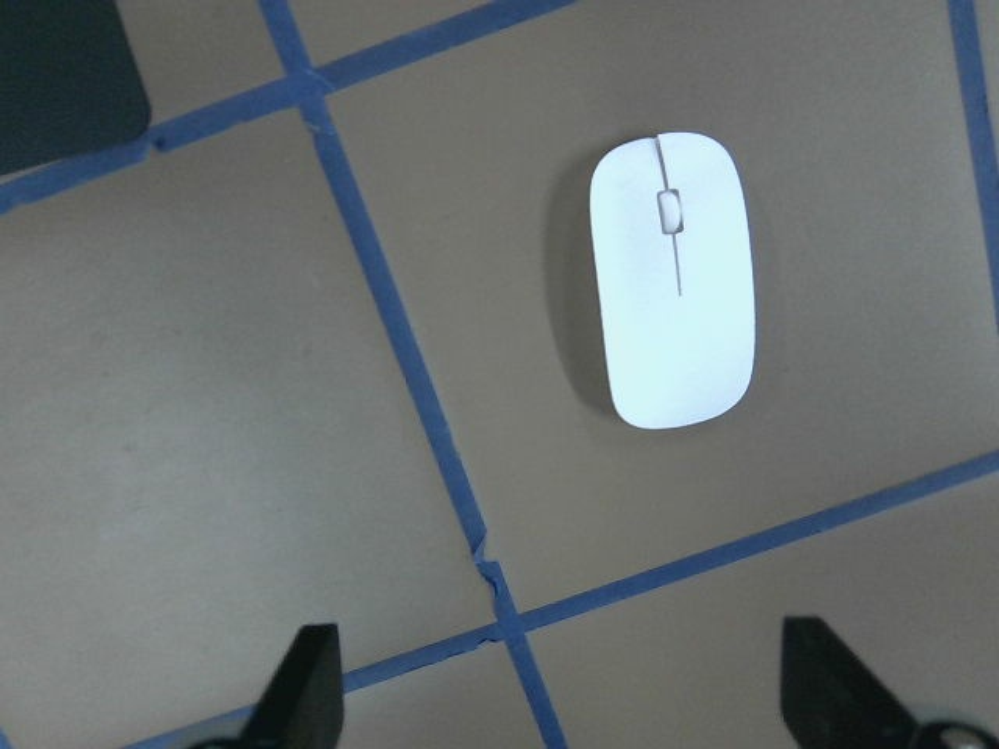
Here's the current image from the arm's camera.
Operator: My fingers vs the mouse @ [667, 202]: how far apart, left to right?
(1) 4.7 cm right (2) 4.7 cm left
Robot: (1) 4.7 cm right
Operator: From this vantage point, how far off is the mouse?
(1) 26.1 cm (2) 48.9 cm
Robot: (1) 26.1 cm
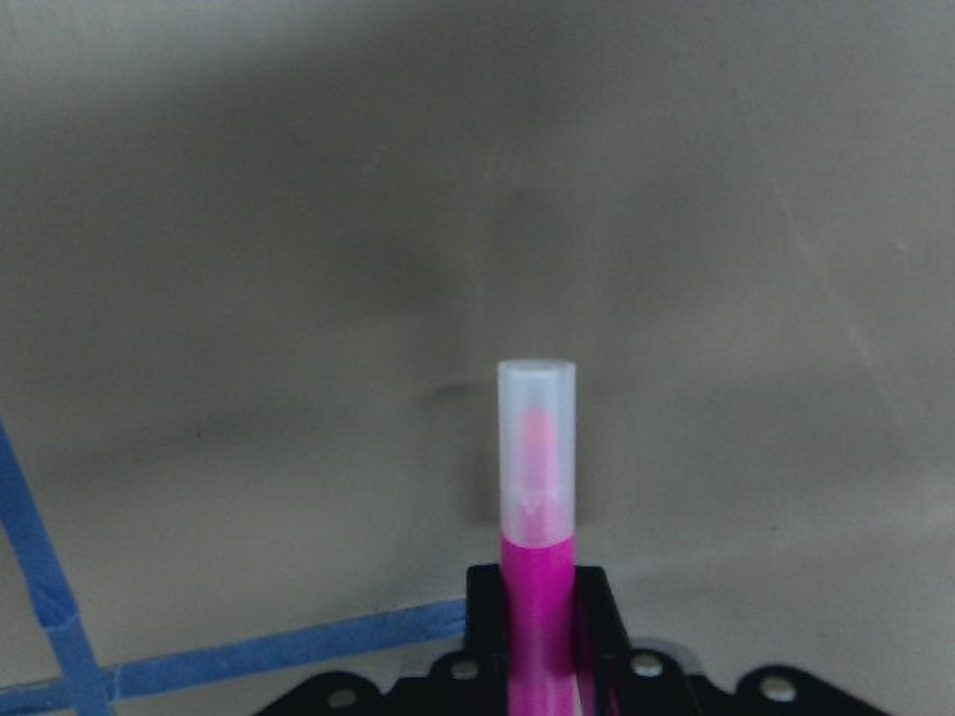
Operator: From this vantage point, how far off is the pen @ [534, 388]?
(1) 29.0 cm (2) 14.1 cm
Robot: (2) 14.1 cm
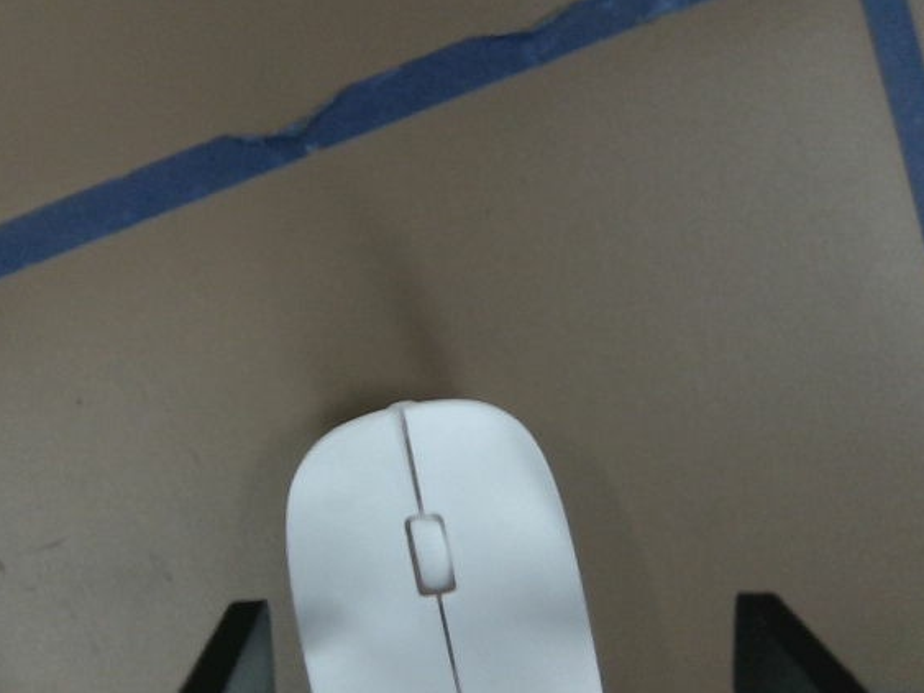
Operator: From this vantage point, how far off is the mouse?
(1) 8.7 cm (2) 14.9 cm (3) 25.6 cm
Robot: (2) 14.9 cm
